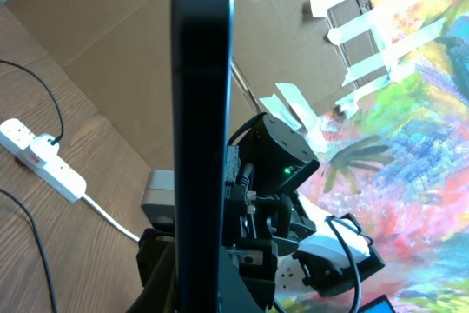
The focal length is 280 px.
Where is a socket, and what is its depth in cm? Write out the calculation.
Pixel: (13, 135)
Opposite edges: (1, 124), (83, 196)
Span in the image = √((83 − 1)² + (196 − 124)²) = 109 px
Actual span ≈ 20.6 cm
Depth = focal length × actual span ÷ span in the image = 280 × 20.6 ÷ 109 = 52.9 cm
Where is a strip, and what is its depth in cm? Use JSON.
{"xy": [416, 39], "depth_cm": 85.0}
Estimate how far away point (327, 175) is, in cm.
108.1
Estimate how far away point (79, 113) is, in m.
0.812
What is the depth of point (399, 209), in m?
1.157
